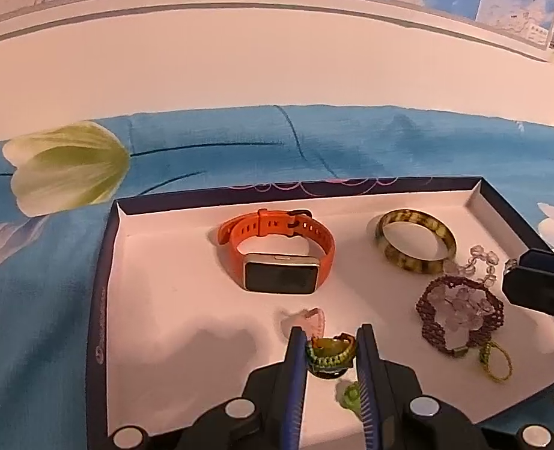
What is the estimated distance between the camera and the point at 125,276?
0.22 m

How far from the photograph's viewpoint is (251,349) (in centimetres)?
18.6

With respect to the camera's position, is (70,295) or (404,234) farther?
(404,234)

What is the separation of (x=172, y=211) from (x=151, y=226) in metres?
0.02

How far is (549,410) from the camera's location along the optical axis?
0.498 feet

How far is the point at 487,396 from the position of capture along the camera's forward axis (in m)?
0.16

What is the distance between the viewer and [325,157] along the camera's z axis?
34.0 centimetres

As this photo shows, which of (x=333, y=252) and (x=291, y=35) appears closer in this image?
(x=333, y=252)

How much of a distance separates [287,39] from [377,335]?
25.0cm

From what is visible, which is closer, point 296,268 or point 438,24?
point 296,268

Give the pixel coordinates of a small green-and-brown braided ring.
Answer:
(329, 350)

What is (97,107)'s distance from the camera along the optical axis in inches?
11.31

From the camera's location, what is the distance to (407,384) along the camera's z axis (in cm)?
8.5

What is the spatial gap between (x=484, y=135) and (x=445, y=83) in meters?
0.08

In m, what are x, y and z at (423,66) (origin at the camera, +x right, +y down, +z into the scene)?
(0.146, -0.167, 0.337)

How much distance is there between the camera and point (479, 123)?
0.38m

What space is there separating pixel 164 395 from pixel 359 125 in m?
0.29

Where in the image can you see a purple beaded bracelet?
(458, 315)

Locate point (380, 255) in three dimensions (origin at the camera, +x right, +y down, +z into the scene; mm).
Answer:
(71, 20, 247)
